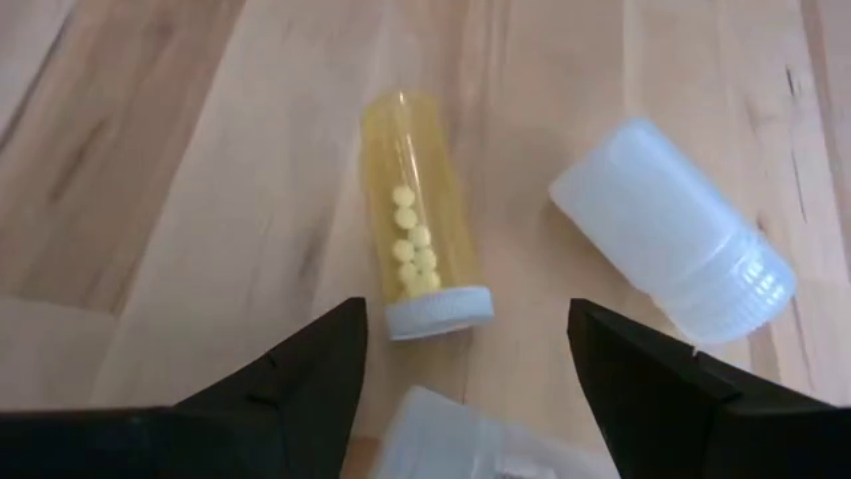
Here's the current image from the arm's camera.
Measured perpendicular to the gripper's pointing axis, is the yellowish bottle at pixel (415, 228) at most 50 millimeters away? Answer yes or no.

Yes

Which lateral direction should the end effector move to line up with the pale white bottle at pixel (672, 229)?

Right

I need the gripper to get closer to the pale white bottle at pixel (672, 229). In the image, should it go down or up?

Up

